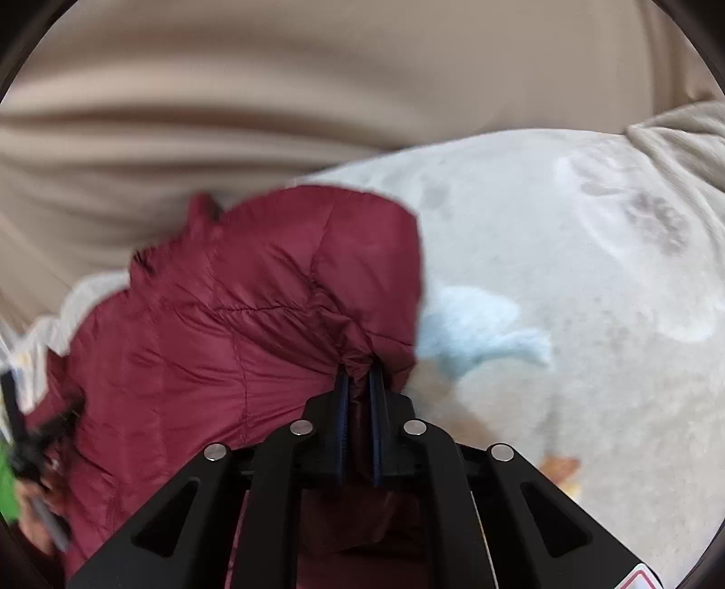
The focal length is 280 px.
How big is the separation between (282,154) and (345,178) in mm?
92

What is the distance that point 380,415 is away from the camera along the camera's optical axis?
0.087 meters

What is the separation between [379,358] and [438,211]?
0.495 feet

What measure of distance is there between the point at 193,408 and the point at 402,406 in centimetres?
14.3

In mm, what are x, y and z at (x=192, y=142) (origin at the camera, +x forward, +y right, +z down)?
(245, -205, -192)

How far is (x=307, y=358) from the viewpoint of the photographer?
15.3cm

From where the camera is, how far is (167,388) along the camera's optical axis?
0.164m

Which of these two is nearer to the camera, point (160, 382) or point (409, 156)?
point (160, 382)

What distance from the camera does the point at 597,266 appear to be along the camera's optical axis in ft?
0.505

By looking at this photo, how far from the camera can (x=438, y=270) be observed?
0.632 feet

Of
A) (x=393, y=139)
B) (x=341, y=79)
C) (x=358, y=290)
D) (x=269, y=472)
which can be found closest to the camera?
(x=269, y=472)

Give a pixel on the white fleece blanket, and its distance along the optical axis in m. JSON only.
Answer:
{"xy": [566, 295], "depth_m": 0.153}

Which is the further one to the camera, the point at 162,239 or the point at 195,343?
the point at 162,239

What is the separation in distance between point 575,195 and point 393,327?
22.1 centimetres

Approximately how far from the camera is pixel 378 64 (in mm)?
236

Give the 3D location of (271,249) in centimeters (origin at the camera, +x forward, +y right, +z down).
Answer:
(17.7, -6.2, -3.6)

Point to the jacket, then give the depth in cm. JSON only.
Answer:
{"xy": [226, 326], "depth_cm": 17.0}

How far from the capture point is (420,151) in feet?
0.947

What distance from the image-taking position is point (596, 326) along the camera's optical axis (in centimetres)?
13.5
